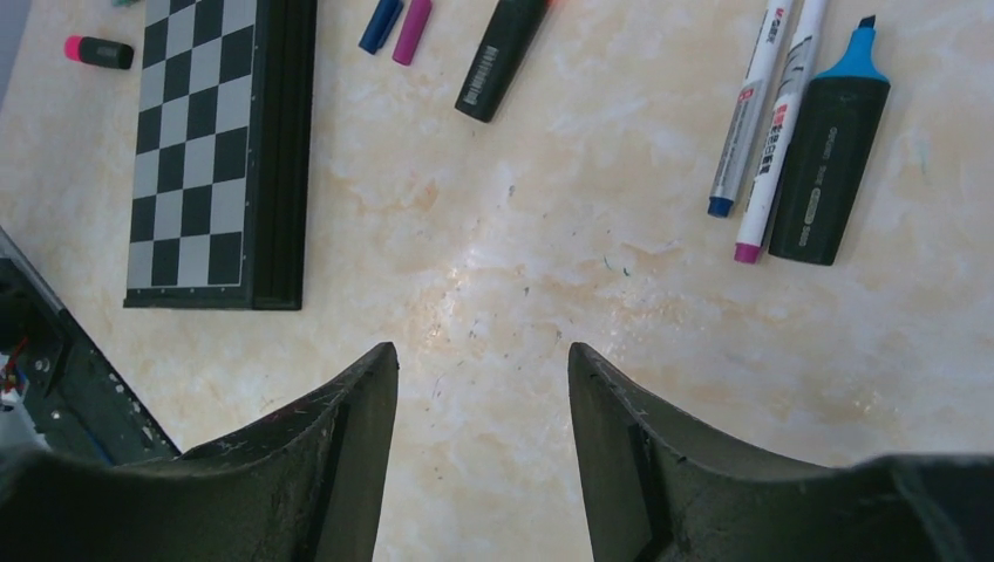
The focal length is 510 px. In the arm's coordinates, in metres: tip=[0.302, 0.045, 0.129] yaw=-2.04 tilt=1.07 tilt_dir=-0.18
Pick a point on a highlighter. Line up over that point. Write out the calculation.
Highlighter: pixel (843, 102)
Spot straight below the gripper: (595, 353)
Error right in the picture ≈ 0.109 m
Error up in the picture ≈ 0.098 m
Picture right, in the arm's axes = (cos(yaw), sin(yaw)) = (cos(-2.04), sin(-2.04)) = (-0.452, -0.892)
Picture up, in the arm's axes = (-sin(yaw), cos(yaw)) = (0.892, -0.452)
Move = error right · picture right + error up · picture up = 0.109 · (-0.452, -0.892) + 0.098 · (0.892, -0.452) = (0.038, -0.142) m
New position = tip + move = (0.302, 0.045) + (0.038, -0.142) = (0.340, -0.097) m
Length of the move = √(0.038² + (-0.142)²) = 0.147 m
Lined up before the move (within 0.02 m)? 0.147 ≥ 0.02, so no
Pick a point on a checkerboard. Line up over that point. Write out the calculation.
Checkerboard: pixel (212, 57)
Spot straight below the gripper: (595, 353)
Error right in the picture ≈ -0.265 m
Error up in the picture ≈ 0.207 m
Picture right, in the arm's axes = (cos(yaw), sin(yaw)) = (cos(-2.04), sin(-2.04)) = (-0.452, -0.892)
Picture up, in the arm's axes = (-sin(yaw), cos(yaw)) = (0.892, -0.452)
Move = error right · picture right + error up · picture up = -0.265 · (-0.452, -0.892) + 0.207 · (0.892, -0.452) = (0.304, 0.143) m
New position = tip + move = (0.302, 0.045) + (0.304, 0.143) = (0.606, 0.188) m
Length of the move = √(0.304² + 0.143²) = 0.336 m
Lined up before the move (within 0.02 m)? 0.336 ≥ 0.02, so no
